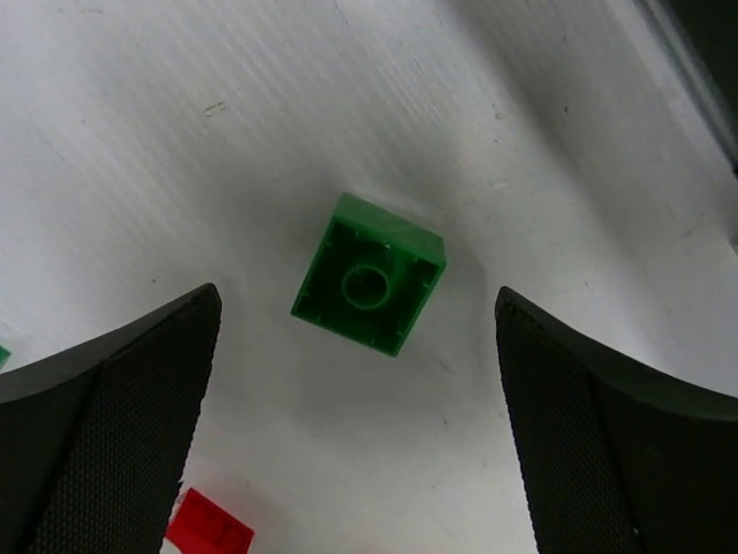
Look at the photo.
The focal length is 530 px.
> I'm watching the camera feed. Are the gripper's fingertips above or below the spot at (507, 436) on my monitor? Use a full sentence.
The gripper's fingertips appear above the spot at (507, 436) in the photo.
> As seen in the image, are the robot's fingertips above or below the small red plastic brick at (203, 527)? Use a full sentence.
In the image, the robot's fingertips are above the small red plastic brick at (203, 527).
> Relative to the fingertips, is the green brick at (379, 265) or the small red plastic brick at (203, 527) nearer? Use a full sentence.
Among the green brick at (379, 265) and the small red plastic brick at (203, 527), the end effector's fingertips are closer to the green brick.
